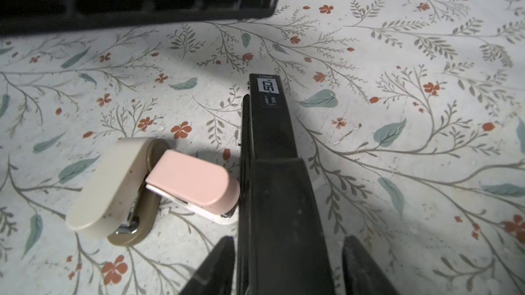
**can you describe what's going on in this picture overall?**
a long black object that looks like a stapler lies on a white surface with a floral and leaf pattern, with dark gripper fingers at the bottom edge on either side of it. to its left are a small pink piece and a rounded cream one, sitting close together. part of another dark shape cuts across the top left.

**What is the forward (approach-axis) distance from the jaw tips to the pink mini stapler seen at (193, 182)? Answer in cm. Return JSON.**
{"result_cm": 3.7}

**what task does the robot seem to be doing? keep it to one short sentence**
it looks like it's lining up to grab the long black stapler-like object.

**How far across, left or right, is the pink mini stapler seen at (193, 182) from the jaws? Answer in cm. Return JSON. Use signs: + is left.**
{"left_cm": 5.3}

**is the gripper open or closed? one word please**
open

